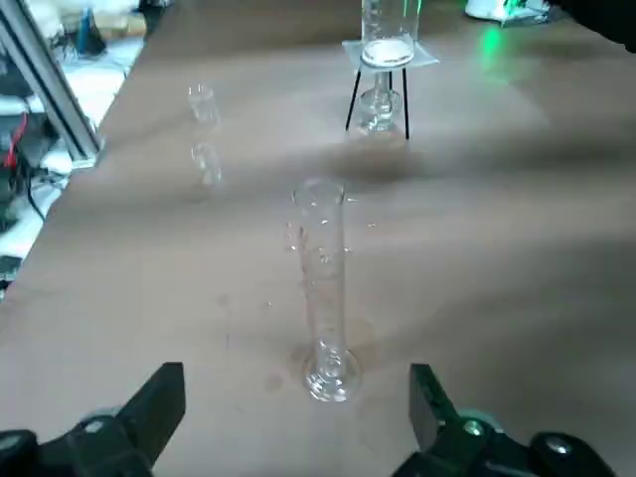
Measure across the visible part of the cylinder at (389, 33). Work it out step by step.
True span ≈ 8.8 cm
Opposite edges: (362, 33), (416, 33)
Span in pixels = 416 − 362 = 54 px
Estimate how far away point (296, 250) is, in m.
0.515
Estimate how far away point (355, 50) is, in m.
0.652
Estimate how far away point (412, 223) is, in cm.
54.0
